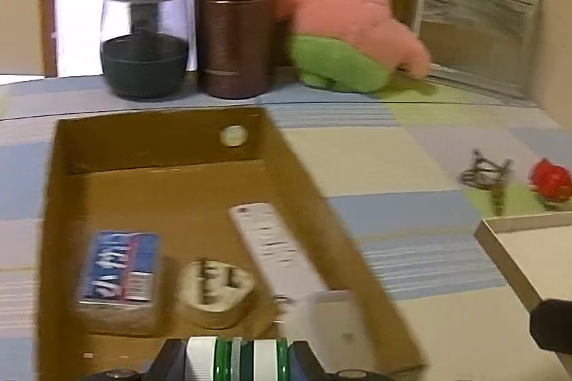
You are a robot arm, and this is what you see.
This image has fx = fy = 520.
<question>If the blue packet at x=119, y=265 and the dark jar at x=145, y=31 were towed in a line straight toward the camera, would the dark jar at x=145, y=31 be in front?
A) yes
B) no</question>
<answer>B)</answer>
<question>If you cut out the blue packet at x=119, y=265 and the white remote at x=280, y=252 and pasted them in a row keeping their left-to-right order, which would be leftmost, the white remote at x=280, y=252 or the blue packet at x=119, y=265?
A) the white remote
B) the blue packet</question>
<answer>B)</answer>
<question>Shifting my gaze from the white plug at x=210, y=285 to the small white card at x=330, y=327 in this shot, do my eyes move right or left?
A) right
B) left</question>
<answer>A)</answer>
<question>If the small white card at x=330, y=327 is to end up where the white plug at x=210, y=285 is now, must it go right or left in the camera view?
A) right
B) left</question>
<answer>B)</answer>
<question>Rotating the image by a full turn, which half holds the dark jar at x=145, y=31, left or right?
A) right
B) left</question>
<answer>B)</answer>
<question>A laser rangefinder at the camera fires one pulse that strikes both the dark jar at x=145, y=31 and the blue packet at x=119, y=265. Does the reflection off the dark jar at x=145, y=31 come back later?
A) yes
B) no</question>
<answer>A)</answer>
